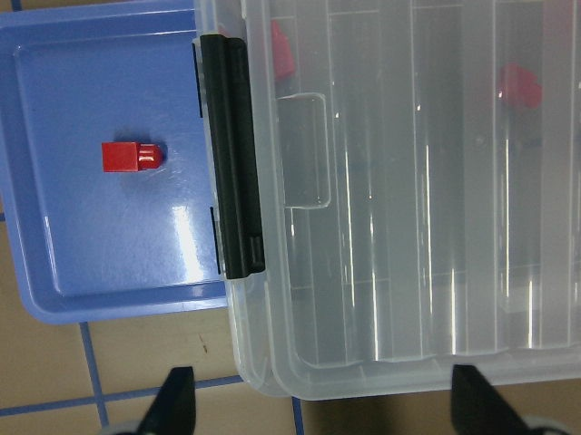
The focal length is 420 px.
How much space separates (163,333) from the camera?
0.506 m

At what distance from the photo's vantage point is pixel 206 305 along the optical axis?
1.579ft

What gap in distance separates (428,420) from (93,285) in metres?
0.448

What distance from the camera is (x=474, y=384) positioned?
12.9 centimetres

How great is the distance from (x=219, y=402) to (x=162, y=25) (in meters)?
0.445

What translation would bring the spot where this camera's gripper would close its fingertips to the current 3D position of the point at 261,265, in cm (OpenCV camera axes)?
(-3.7, -2.0, 16.9)

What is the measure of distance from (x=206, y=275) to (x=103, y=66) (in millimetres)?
259

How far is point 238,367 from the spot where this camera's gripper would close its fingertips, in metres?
0.199

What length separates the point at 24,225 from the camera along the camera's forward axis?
46.1 centimetres

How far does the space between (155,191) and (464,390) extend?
41.7 centimetres

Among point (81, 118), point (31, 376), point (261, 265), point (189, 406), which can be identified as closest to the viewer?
point (189, 406)

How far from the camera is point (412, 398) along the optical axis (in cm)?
53.1

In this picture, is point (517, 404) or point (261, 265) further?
point (517, 404)

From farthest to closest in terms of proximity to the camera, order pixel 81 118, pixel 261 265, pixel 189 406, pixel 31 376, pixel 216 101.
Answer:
pixel 31 376 > pixel 81 118 > pixel 261 265 > pixel 216 101 > pixel 189 406

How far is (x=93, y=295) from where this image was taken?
493mm

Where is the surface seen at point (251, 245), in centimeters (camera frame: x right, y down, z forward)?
(-3.3, 2.2, 32.3)

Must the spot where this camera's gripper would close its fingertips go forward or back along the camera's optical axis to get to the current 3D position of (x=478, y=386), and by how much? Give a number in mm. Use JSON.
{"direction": "back", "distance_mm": 33}

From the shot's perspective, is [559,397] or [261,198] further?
[559,397]

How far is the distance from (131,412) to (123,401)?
0.73 inches

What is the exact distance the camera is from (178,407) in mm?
123

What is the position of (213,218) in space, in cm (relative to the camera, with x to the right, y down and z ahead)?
(-6.3, 0.1, 32.6)

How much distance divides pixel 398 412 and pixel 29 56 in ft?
1.975

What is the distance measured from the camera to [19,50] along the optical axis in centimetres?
45.2

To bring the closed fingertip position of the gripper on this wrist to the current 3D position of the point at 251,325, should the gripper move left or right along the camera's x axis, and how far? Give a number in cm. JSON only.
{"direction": "left", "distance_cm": 4.6}

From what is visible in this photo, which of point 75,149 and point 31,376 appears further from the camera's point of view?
point 31,376

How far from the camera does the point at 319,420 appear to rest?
531mm

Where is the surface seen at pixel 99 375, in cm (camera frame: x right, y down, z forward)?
(-23.8, 19.4, 51.1)
